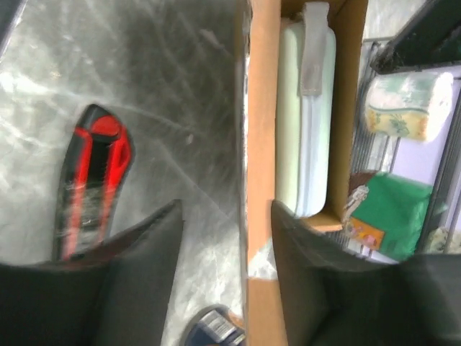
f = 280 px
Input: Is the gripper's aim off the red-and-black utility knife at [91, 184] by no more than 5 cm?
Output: no
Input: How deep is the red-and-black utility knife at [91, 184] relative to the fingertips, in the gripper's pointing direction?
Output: 2.7 cm
